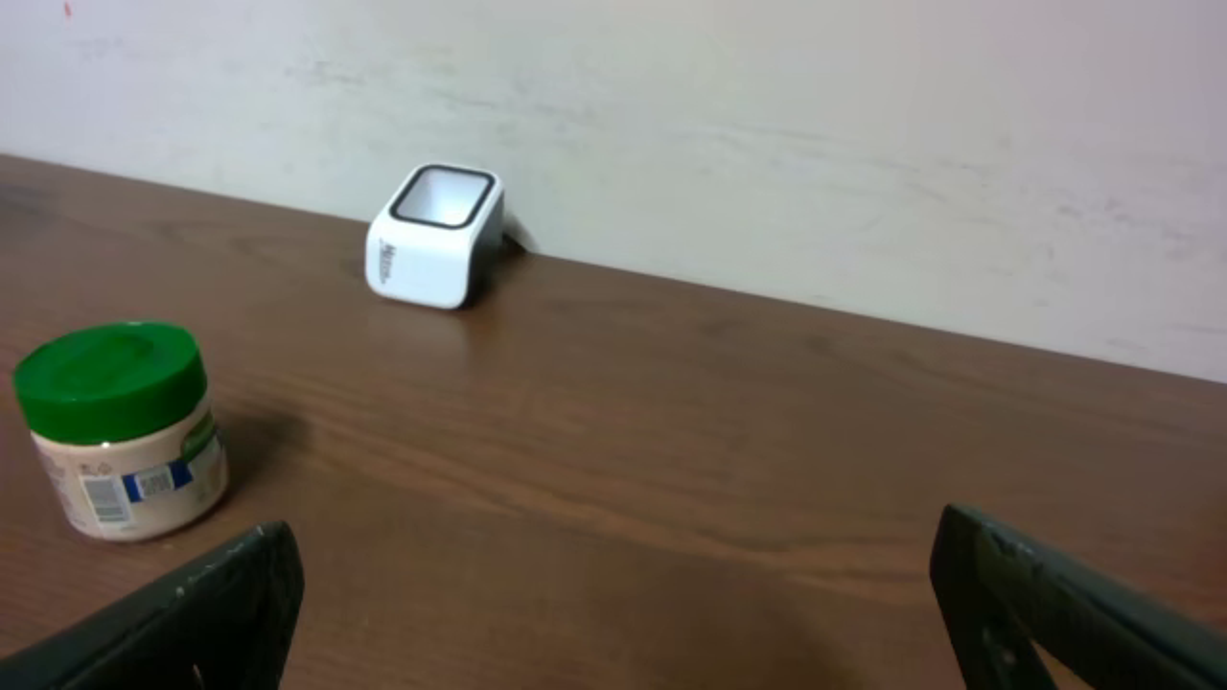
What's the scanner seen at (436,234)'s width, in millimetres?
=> 110 mm
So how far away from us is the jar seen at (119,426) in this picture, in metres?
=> 0.255 m
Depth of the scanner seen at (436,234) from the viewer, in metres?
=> 0.488 m
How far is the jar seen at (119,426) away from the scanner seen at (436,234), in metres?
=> 0.270 m
